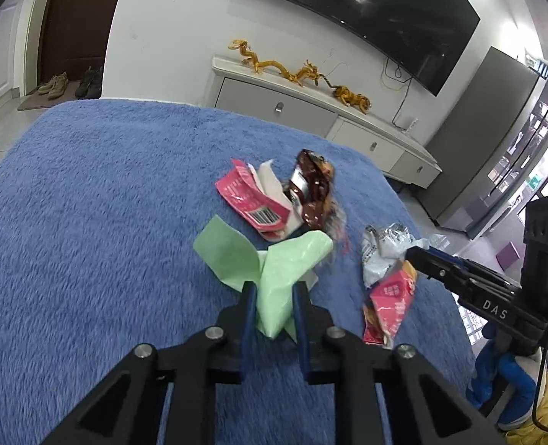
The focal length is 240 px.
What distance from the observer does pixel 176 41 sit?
82.2 cm

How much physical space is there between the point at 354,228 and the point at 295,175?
101 millimetres

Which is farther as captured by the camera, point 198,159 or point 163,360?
point 198,159

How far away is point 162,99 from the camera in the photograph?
104.6 cm

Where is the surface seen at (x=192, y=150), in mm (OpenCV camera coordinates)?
(-89, -80, 239)

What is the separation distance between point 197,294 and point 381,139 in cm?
139.4

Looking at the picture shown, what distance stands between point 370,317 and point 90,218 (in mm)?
241

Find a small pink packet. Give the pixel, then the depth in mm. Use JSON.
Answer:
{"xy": [389, 305], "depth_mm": 166}

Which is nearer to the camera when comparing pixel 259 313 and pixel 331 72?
pixel 259 313

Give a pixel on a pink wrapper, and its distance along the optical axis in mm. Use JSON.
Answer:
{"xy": [252, 202], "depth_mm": 193}

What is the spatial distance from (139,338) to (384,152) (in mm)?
1517

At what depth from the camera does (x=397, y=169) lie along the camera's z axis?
1.454 metres

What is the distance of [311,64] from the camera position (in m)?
0.986

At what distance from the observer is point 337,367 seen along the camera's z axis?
0.063 m

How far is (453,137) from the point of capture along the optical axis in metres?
1.451

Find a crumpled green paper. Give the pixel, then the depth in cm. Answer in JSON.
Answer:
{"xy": [278, 263], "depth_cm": 13.0}

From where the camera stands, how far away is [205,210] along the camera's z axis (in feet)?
0.631

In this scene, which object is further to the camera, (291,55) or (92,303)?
(291,55)

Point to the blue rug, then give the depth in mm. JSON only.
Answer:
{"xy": [87, 217], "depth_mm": 140}

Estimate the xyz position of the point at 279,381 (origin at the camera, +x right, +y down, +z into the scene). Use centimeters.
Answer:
(0.4, 10.0, 12.3)

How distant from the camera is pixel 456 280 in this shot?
0.128 meters
